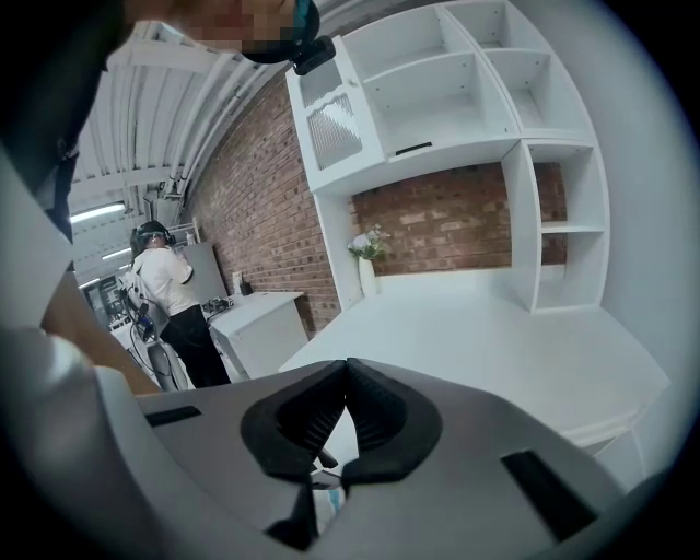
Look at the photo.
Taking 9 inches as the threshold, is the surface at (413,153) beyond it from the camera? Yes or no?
yes
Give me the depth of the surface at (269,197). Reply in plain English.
43.2 inches, roughly.
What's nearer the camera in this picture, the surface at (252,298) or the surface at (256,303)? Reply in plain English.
The surface at (256,303) is nearer the lens.
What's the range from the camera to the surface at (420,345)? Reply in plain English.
Estimated at 16.1 inches.
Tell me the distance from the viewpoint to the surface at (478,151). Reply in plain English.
Around 13.9 inches.
